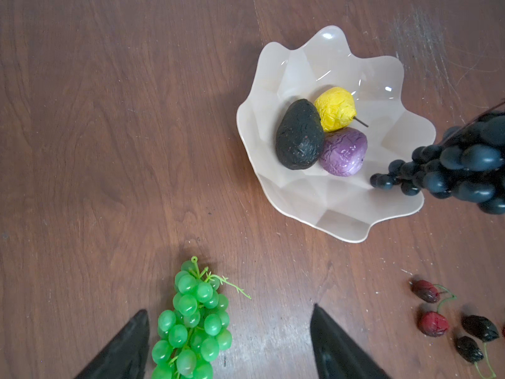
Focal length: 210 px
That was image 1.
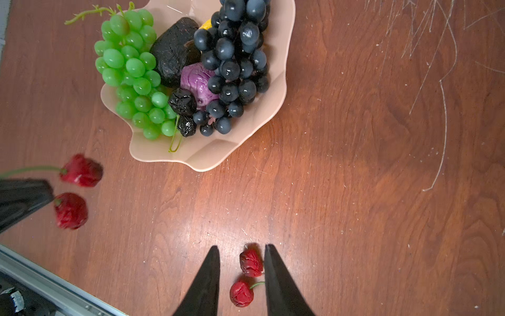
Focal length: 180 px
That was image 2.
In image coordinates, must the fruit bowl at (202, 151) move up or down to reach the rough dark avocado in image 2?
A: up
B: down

A

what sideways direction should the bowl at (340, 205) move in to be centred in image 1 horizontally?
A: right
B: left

B

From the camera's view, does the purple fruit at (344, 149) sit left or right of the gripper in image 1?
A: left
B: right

B

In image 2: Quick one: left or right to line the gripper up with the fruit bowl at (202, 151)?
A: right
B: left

B

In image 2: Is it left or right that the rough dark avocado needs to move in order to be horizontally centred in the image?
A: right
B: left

A

